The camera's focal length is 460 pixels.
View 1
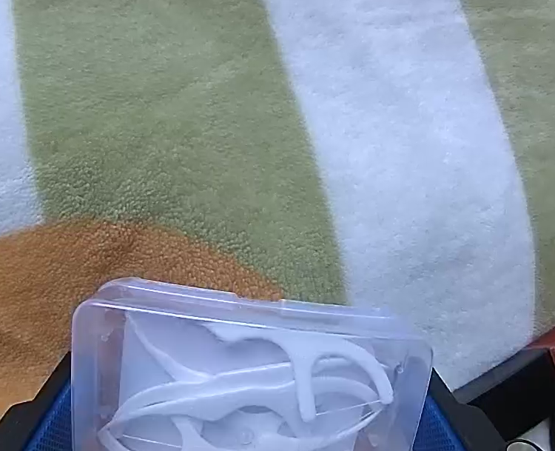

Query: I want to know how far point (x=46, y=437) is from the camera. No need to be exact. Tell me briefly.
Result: Maybe 0.08 m.
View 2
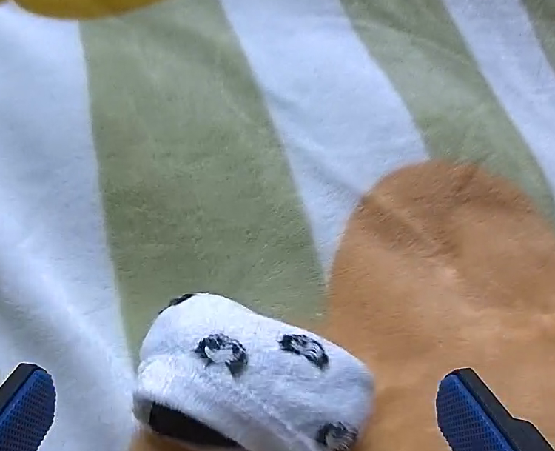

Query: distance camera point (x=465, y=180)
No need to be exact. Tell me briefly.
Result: 0.19 m, roughly.
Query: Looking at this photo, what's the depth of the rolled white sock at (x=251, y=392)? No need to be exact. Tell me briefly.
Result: I'd estimate 0.11 m.
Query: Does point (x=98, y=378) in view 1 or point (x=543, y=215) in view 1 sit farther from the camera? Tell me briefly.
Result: Point (x=543, y=215) in view 1.
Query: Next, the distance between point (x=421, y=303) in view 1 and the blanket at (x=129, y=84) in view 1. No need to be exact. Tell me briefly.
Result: Looks like 0.10 m.
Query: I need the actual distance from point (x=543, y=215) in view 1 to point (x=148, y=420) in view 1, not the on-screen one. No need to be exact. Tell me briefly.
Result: That's roughly 0.13 m.
